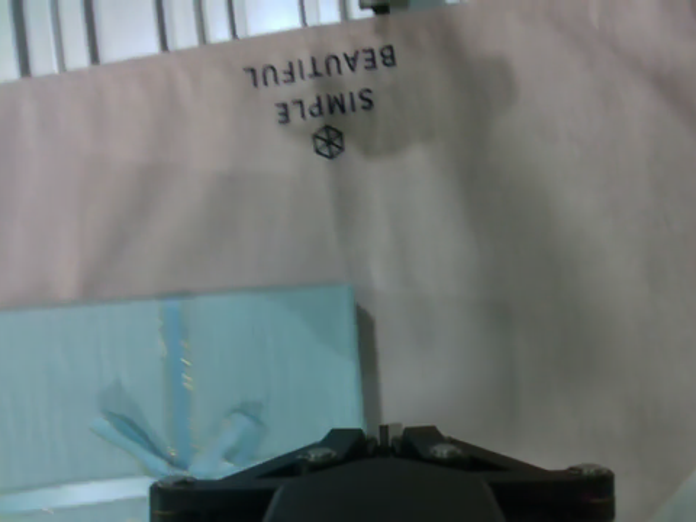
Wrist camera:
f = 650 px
1. For this image, determine the depth of pixel (x=631, y=116). Round it.
about 35 cm
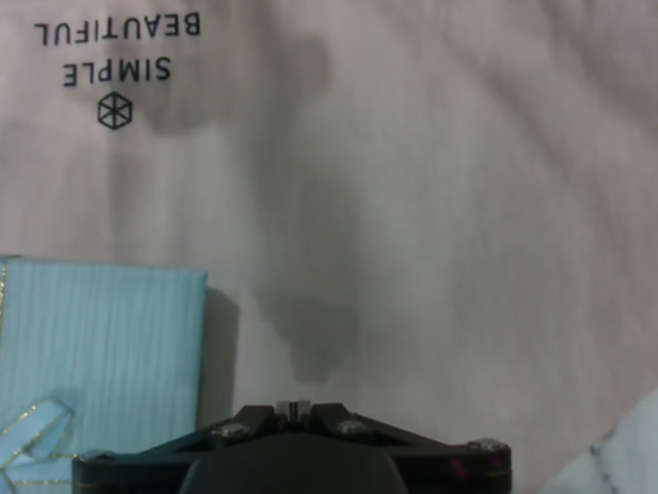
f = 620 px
2. For this image, determine the depth of pixel (x=414, y=128). Round it.
about 30 cm
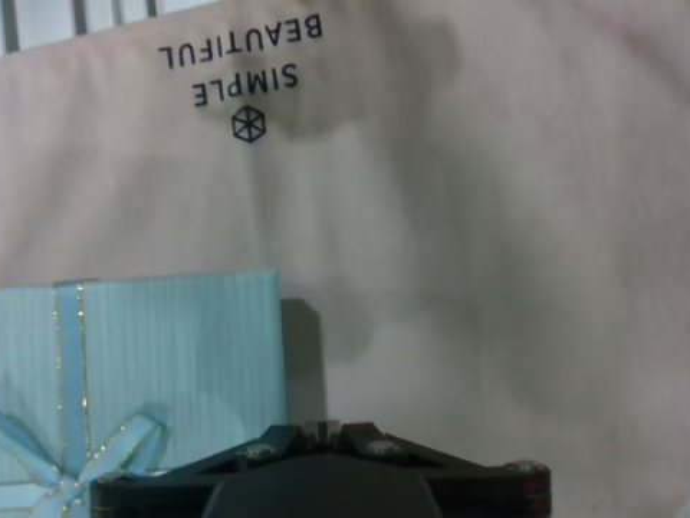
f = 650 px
3. For this image, determine the depth of pixel (x=52, y=137). Round it.
about 33 cm
